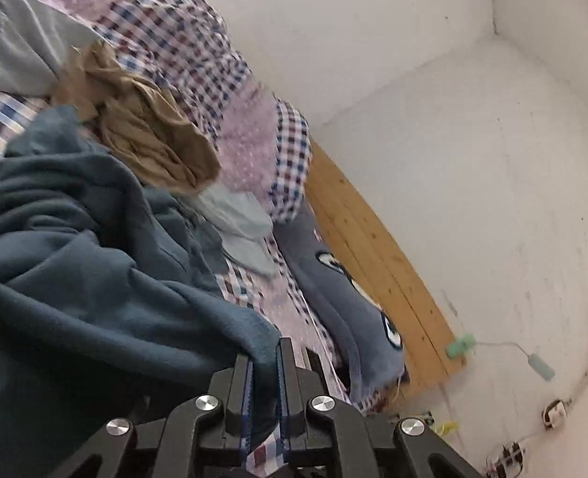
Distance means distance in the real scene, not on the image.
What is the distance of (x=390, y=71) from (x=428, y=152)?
0.671 meters

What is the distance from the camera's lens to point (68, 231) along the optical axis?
5.66 inches

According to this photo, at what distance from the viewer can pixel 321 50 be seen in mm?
1328

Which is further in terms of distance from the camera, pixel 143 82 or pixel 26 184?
pixel 143 82

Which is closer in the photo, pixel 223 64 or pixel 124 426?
pixel 124 426

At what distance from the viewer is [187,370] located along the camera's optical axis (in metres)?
0.114

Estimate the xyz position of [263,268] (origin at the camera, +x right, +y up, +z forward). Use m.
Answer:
(-0.071, -0.069, 0.673)

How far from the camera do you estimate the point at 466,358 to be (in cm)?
95.7

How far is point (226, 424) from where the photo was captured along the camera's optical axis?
71 mm

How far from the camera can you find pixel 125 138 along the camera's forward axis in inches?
14.60

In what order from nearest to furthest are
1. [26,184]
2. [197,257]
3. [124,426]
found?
[124,426] < [26,184] < [197,257]

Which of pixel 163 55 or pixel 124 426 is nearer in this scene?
pixel 124 426

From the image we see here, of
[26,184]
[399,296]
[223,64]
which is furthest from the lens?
[399,296]

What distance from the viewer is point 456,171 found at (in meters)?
1.281

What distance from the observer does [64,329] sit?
88 mm

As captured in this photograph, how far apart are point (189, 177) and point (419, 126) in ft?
4.743

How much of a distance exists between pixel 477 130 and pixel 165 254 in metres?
1.712

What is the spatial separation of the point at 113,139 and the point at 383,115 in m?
1.607

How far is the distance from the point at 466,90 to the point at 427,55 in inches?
15.37

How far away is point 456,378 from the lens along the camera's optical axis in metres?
0.942

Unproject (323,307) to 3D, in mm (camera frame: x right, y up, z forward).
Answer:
(93, -209, 872)

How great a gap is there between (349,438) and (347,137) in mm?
1733

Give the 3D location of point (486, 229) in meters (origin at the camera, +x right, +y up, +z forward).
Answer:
(0.891, 0.071, 1.122)
